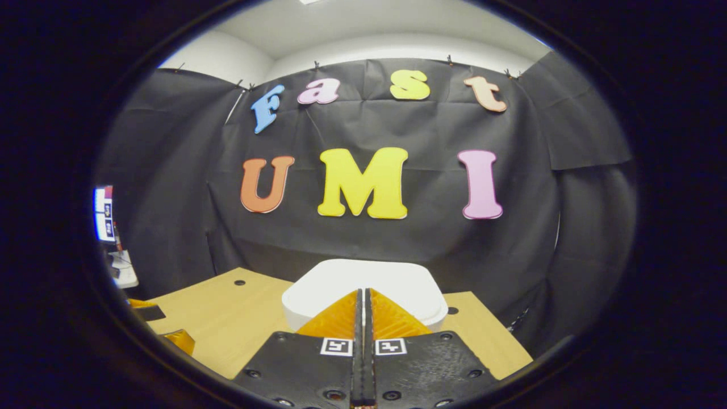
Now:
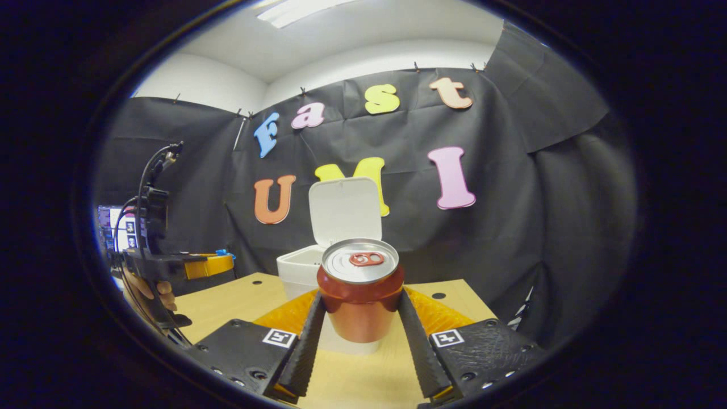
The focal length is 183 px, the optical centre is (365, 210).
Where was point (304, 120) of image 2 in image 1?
[314, 96]
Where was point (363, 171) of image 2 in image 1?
[381, 162]
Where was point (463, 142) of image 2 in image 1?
[495, 148]
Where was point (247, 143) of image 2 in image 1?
[242, 116]
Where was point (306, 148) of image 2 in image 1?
[312, 127]
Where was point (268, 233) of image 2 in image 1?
[255, 223]
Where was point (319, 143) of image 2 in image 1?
[329, 123]
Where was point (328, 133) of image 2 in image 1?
[341, 112]
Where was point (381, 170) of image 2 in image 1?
[403, 163]
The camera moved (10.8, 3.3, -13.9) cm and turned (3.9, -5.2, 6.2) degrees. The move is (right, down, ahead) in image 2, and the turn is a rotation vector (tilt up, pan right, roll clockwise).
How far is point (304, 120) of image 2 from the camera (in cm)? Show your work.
Same point in image 1: (314, 96)
Lens distortion: too large to triangulate
Estimated depth ~ 93.0 cm
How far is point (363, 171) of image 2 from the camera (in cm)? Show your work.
Same point in image 1: (381, 162)
Lens distortion: too large to triangulate
Estimated depth ~ 81.0 cm
